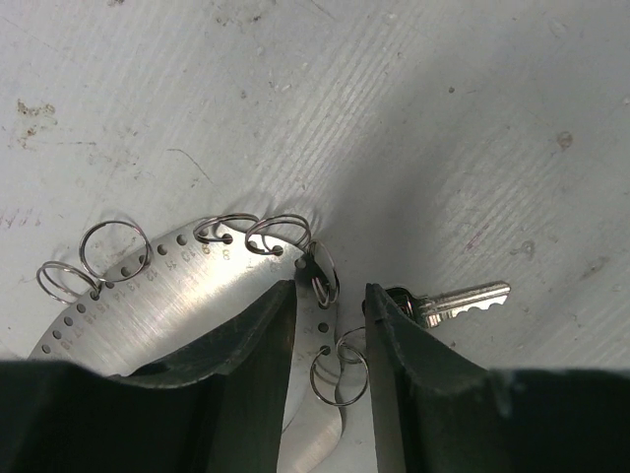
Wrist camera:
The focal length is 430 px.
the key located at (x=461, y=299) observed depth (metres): 0.150
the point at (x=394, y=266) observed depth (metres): 0.153
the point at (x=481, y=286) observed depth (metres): 0.148
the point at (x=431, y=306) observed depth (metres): 0.153
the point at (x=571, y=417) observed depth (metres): 0.029
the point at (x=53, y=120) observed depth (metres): 0.164
